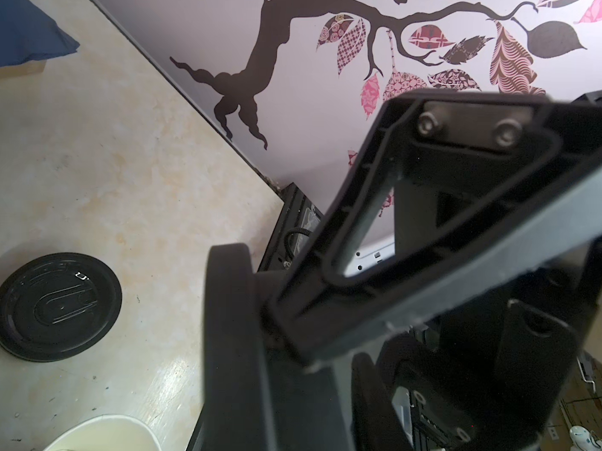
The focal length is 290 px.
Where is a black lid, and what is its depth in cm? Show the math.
Position in the image: (56, 304)
Endpoints: (31, 261), (79, 352)
Span in the image = √((79 − 31)² + (352 − 261)²) = 103 px
Real span ≈ 8.8 cm
Depth = focal length × real span / span in the image = 290 × 8.8 / 103 = 24.8 cm
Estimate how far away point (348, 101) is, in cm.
60.1
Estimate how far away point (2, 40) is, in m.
0.290
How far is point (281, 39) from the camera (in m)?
0.552
